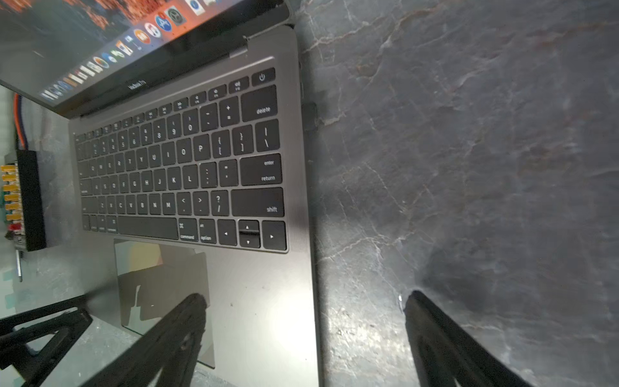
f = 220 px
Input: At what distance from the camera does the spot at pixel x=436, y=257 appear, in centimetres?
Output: The spot at pixel x=436, y=257 is at a depth of 10.3cm.
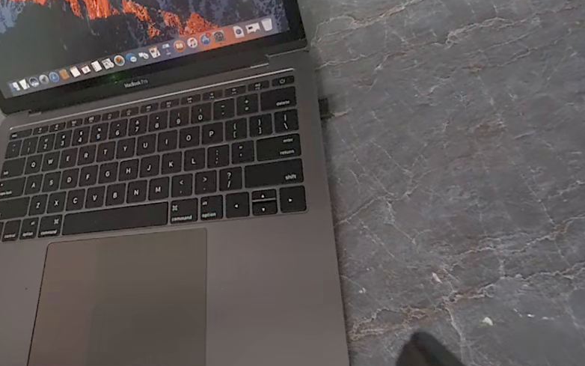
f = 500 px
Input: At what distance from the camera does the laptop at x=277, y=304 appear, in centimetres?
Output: The laptop at x=277, y=304 is at a depth of 33.1cm.
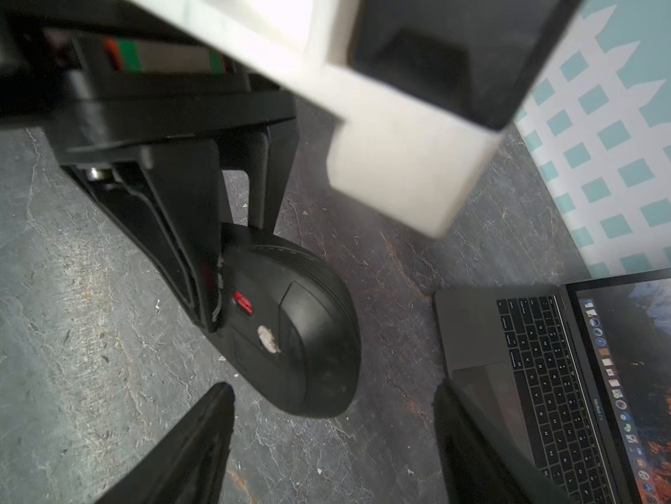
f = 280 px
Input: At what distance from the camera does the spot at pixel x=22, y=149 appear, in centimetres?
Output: The spot at pixel x=22, y=149 is at a depth of 25.5cm.
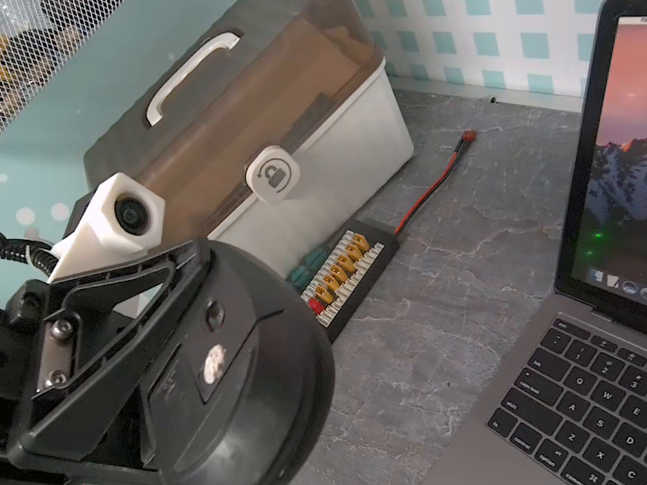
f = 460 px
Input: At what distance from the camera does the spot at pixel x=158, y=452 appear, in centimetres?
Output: The spot at pixel x=158, y=452 is at a depth of 12.1cm.
